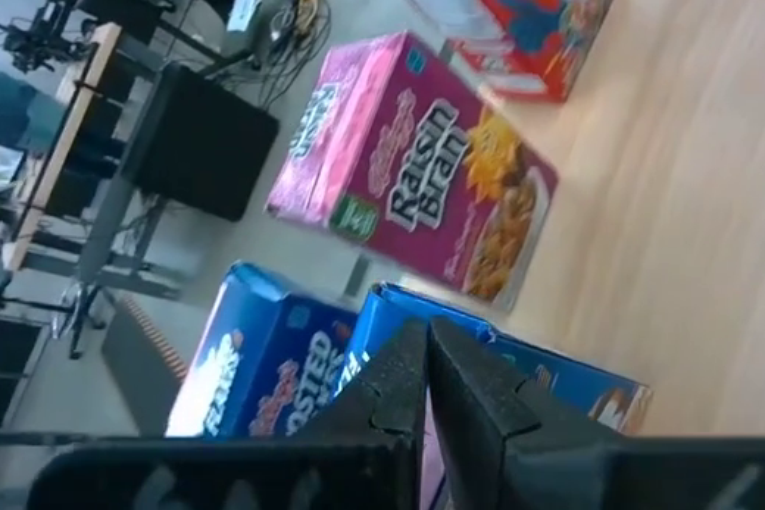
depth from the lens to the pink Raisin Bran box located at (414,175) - 17.0cm
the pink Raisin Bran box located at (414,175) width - 6.9cm
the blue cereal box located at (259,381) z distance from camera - 15.4cm
